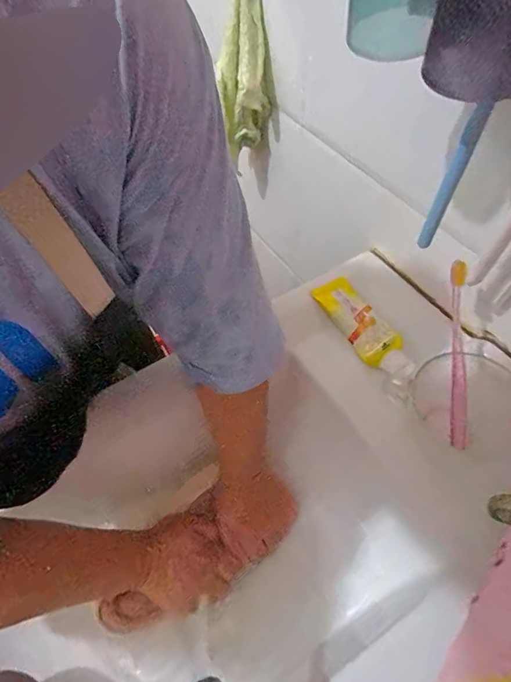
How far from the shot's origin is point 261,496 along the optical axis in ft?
1.545

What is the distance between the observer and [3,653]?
15.45 inches

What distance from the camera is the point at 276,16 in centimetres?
50.0

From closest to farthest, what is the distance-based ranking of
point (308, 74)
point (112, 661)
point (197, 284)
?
point (197, 284) → point (112, 661) → point (308, 74)

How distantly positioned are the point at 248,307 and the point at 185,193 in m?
0.112

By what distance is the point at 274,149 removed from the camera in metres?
0.638

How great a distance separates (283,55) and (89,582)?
0.647 metres

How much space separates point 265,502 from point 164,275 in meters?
0.315

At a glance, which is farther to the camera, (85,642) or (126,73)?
(85,642)

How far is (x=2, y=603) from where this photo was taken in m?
0.325

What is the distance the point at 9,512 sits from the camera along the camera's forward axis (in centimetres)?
35.5

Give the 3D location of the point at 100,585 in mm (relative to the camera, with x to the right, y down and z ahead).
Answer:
(-149, 235, 386)

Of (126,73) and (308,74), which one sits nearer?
(126,73)

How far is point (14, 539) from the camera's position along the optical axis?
13.90 inches

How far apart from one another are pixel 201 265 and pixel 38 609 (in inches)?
12.78

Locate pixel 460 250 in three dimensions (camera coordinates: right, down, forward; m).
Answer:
(0.218, -0.096, 0.428)

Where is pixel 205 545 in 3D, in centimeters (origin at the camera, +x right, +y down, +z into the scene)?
(-5.6, 23.0, 45.3)

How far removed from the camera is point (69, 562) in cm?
37.6

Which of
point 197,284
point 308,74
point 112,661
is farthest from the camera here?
point 308,74

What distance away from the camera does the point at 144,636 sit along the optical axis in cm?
45.3

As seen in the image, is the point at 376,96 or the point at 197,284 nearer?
the point at 197,284

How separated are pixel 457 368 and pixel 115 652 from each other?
0.472 m

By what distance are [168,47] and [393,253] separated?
406 mm
